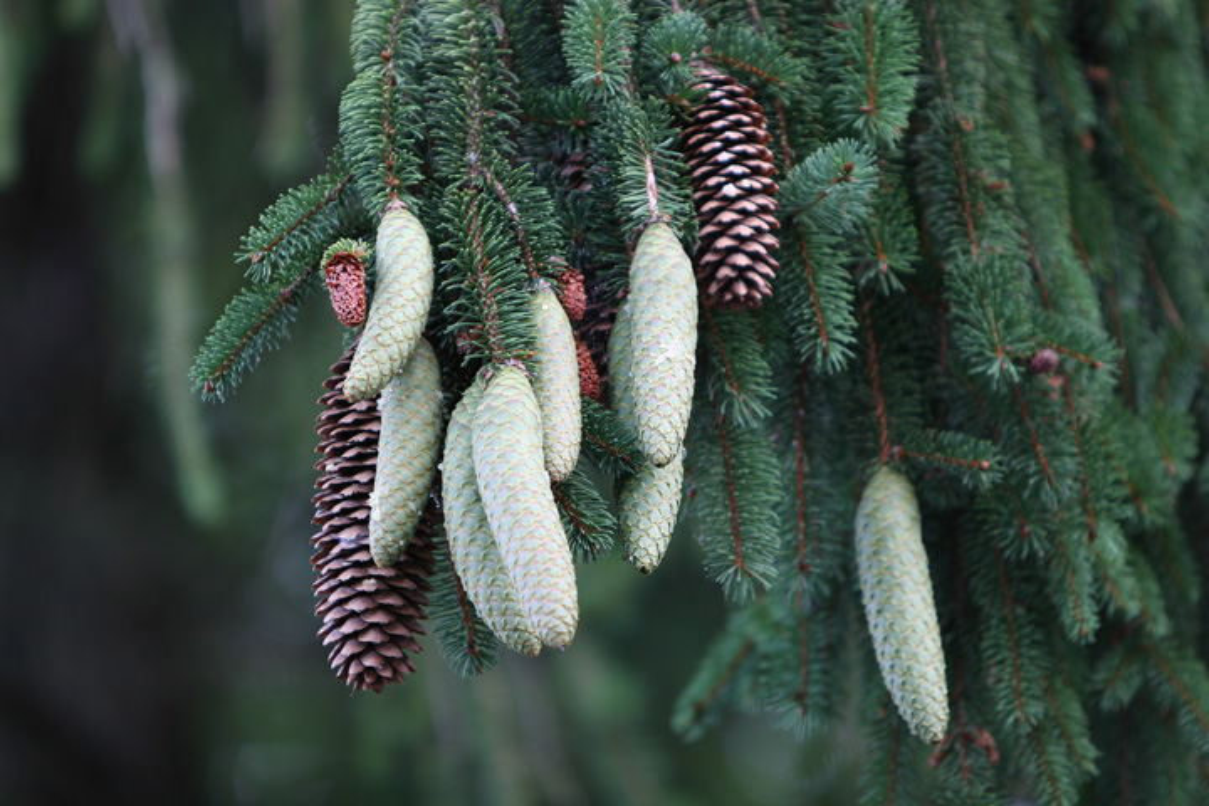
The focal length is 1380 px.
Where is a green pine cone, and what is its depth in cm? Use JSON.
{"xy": [900, 603], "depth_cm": 58.0}
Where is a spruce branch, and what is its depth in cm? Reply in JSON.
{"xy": [734, 501], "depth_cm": 57.5}
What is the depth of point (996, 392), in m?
0.64
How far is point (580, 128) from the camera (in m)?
0.56
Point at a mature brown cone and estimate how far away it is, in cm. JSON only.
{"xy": [345, 553], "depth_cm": 51.5}
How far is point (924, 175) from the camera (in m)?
0.64
